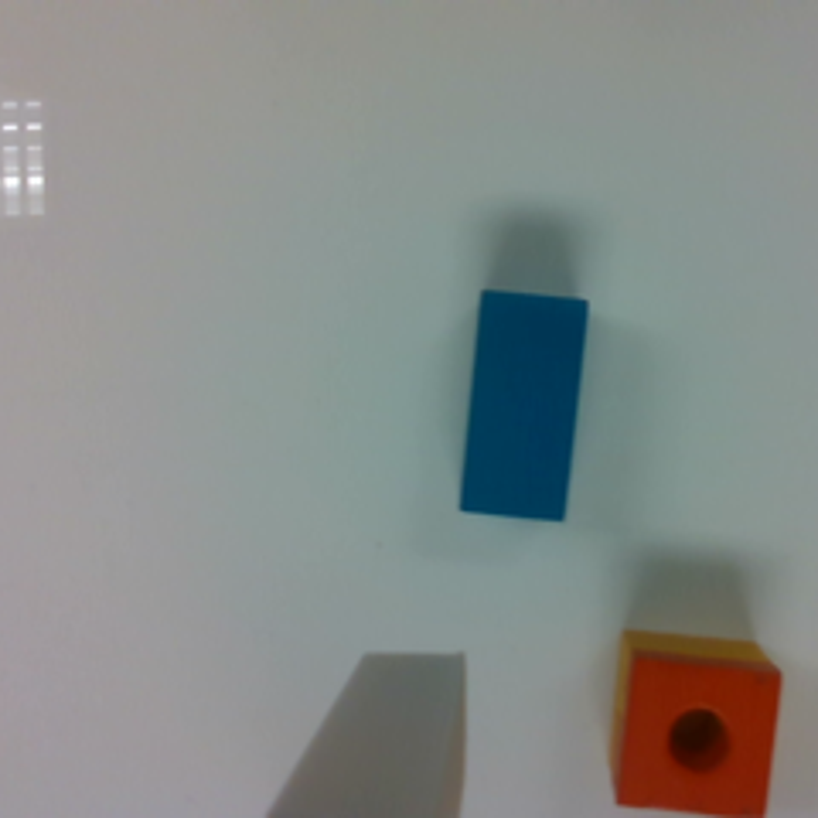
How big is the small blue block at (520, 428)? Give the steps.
Real size ≈ 5.9 cm
Endpoints: (511, 516), (535, 299)
Size in pixels = sqrt((535 - 511)^2 + (516 - 299)^2) = 218 px
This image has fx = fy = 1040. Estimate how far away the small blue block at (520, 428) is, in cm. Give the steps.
Distance = focal length * real size / size in pixels = 1040 * 5.9 / 218 = 28.1 cm
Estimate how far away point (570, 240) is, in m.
0.304
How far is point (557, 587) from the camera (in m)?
0.308
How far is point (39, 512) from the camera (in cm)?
30.7
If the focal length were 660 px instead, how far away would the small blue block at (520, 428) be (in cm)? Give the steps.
Distance = focal length * real size / size in pixels = 660 * 5.9 / 218 = 17.9 cm
